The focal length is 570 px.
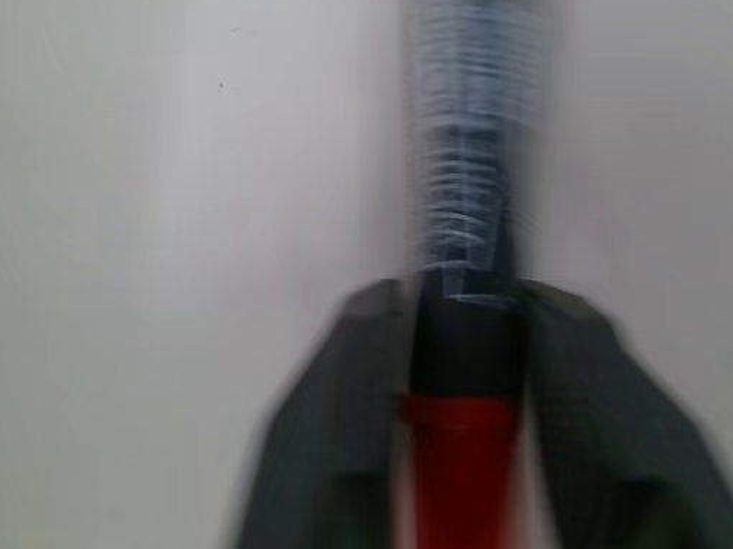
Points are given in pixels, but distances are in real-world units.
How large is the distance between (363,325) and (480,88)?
41mm

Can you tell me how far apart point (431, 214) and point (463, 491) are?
4.2cm

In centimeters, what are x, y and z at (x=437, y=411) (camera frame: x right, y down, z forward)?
(1.0, 2.0, 8.4)

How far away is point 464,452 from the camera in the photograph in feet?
0.27

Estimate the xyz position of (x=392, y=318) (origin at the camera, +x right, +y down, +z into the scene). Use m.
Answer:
(0.004, 0.006, 0.083)

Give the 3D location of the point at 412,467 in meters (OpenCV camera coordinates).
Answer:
(0.007, 0.029, 0.085)

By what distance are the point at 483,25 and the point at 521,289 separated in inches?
1.62

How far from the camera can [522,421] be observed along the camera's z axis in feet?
0.28

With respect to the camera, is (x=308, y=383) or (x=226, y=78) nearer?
(x=308, y=383)

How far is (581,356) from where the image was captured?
72 millimetres

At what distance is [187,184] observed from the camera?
0.364 feet

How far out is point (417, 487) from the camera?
85mm

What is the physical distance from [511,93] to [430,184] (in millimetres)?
20

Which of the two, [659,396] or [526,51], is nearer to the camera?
[659,396]

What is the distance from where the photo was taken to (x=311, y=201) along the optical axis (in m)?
0.11

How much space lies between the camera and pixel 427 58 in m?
0.09

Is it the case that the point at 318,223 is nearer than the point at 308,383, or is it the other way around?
the point at 308,383

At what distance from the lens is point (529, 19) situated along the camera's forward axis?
10.0cm

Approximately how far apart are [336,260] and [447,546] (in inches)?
2.02

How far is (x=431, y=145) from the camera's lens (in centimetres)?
8.9
